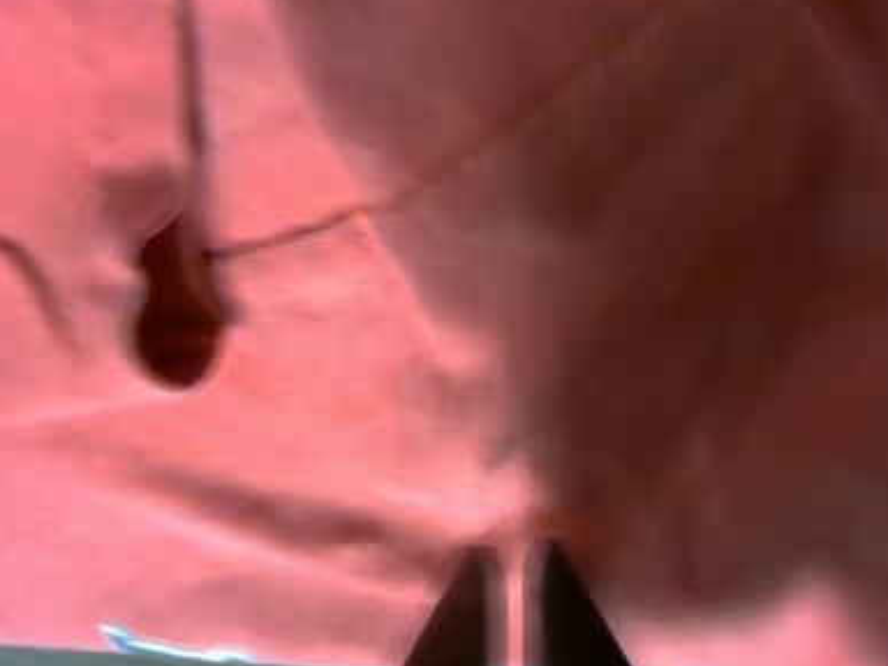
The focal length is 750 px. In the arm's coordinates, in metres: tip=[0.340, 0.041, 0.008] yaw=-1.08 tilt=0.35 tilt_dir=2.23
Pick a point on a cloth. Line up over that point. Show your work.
Cloth: pixel (729, 211)
Spot straight below the gripper: (556, 498)
Offset right in the image ≈ 0.019 m
Offset up in the image ≈ 0.046 m
Image right, in the arm's axes = (cos(yaw), sin(yaw)) = (cos(-1.08), sin(-1.08)) = (0.471, -0.882)
Image up, in the arm's axes = (-sin(yaw), cos(yaw)) = (0.882, 0.471)
Move = offset right × image right + offset up × image up = 0.019 × (0.471, -0.882) + 0.046 × (0.882, 0.471) = (0.050, 0.005) m
Target = tip + move = (0.340, 0.041) + (0.050, 0.005) = (0.390, 0.046) m
Distance to move = √(0.050² + 0.005²) = 0.050 m
Lined up before the move (within 0.02 m)? 0.050 ≥ 0.02, so no
